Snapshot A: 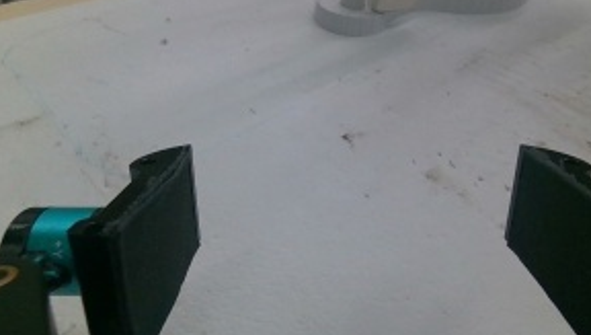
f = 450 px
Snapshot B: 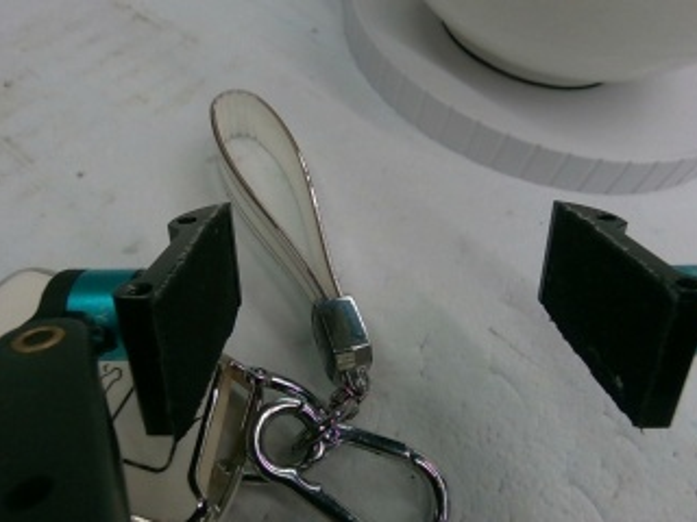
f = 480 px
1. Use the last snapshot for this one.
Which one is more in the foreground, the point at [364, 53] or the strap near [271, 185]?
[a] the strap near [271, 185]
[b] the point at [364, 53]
[a]
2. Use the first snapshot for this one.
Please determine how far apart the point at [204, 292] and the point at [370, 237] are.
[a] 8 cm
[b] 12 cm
[a]
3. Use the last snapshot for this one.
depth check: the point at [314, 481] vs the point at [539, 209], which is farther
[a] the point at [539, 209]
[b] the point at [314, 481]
[a]
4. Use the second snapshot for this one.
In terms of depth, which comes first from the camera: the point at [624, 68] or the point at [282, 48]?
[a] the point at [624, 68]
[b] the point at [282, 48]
[a]
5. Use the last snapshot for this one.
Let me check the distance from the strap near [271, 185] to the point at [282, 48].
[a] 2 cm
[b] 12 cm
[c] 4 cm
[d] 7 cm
[d]
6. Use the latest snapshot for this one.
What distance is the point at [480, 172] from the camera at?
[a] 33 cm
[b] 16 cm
[b]
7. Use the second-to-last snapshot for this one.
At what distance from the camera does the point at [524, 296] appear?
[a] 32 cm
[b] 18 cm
[b]
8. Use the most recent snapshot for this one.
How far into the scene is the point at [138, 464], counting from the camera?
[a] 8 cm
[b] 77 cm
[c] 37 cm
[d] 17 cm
[a]
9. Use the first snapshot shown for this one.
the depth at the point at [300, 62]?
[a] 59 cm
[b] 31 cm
[b]
